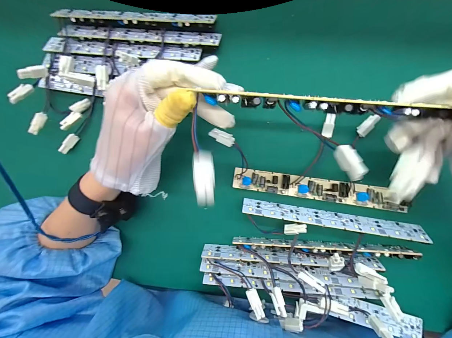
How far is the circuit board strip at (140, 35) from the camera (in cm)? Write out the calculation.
Edge pixels: (60, 30), (221, 39)
Real size: about 18.4 cm
Size in the image = sqrt((221 - 60)^2 + (39 - 30)^2) = 161 px
Focal length: about 220 px
Distance from the camera = focal length * real size / size in the image = 220 * 18.4 / 161 = 25.1 cm
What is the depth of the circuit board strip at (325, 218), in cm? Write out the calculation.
Edge pixels: (242, 204), (428, 235)
Real size: about 20.6 cm
Size in the image = sqrt((428 - 242)^2 + (235 - 204)^2) = 189 px
Distance from the camera = focal length * real size / size in the image = 220 * 20.6 / 189 = 24.0 cm
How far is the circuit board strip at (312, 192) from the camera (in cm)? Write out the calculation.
Edge pixels: (232, 178), (411, 203)
Real size: about 20.2 cm
Size in the image = sqrt((411 - 232)^2 + (203 - 178)^2) = 181 px
Distance from the camera = focal length * real size / size in the image = 220 * 20.2 / 181 = 24.6 cm
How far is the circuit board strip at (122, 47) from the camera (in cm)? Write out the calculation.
Edge pixels: (45, 44), (201, 56)
Real size: about 18.3 cm
Size in the image = sqrt((201 - 45)^2 + (56 - 44)^2) = 156 px
Distance from the camera = focal length * real size / size in the image = 220 * 18.3 / 156 = 25.8 cm
